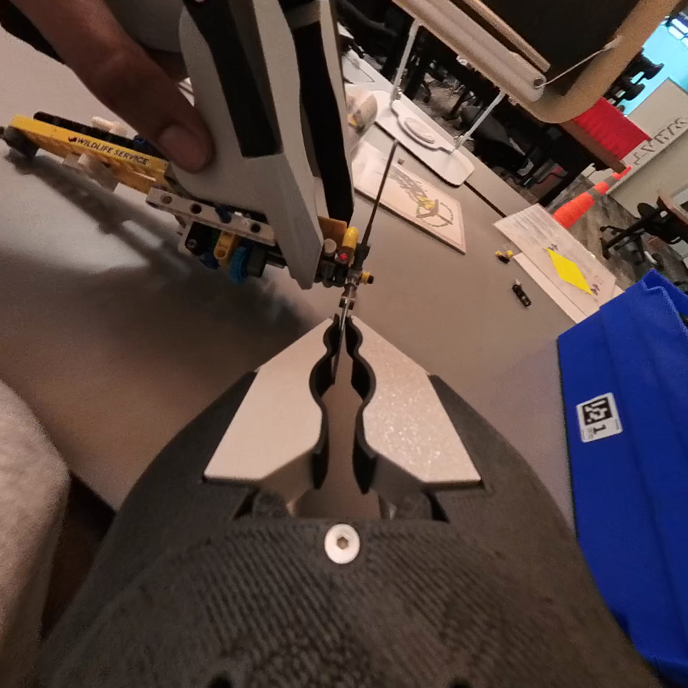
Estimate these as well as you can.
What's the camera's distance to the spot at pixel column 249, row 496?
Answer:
approximately 6.1 cm
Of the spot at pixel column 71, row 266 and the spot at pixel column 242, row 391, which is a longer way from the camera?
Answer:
the spot at pixel column 71, row 266
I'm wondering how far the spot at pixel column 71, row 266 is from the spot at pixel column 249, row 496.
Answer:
approximately 17.4 cm
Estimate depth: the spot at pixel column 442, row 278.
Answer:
approximately 30.7 cm
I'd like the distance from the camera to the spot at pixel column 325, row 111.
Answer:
approximately 13.6 cm
